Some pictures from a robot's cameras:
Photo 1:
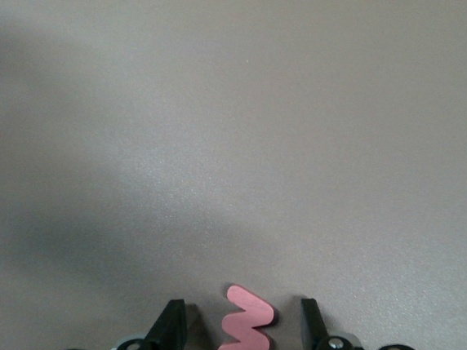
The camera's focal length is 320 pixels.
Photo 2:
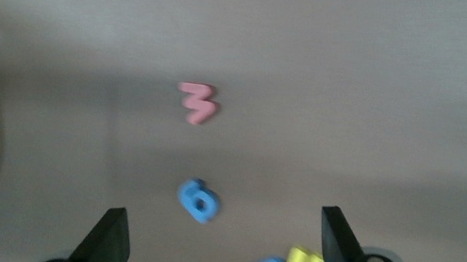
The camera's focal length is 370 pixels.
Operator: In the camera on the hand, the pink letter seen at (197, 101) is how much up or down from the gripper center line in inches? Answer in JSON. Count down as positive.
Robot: {"down_in": -1.1}
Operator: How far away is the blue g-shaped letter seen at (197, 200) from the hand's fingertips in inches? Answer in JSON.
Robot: {"value_in": 6.0}
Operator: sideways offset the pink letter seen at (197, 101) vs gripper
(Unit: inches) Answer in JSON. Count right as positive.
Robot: {"right_in": -1.2}
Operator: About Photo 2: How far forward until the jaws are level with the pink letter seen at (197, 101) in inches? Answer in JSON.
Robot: {"value_in": 5.8}
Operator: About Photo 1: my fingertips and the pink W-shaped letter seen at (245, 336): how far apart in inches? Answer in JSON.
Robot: {"value_in": 0.5}
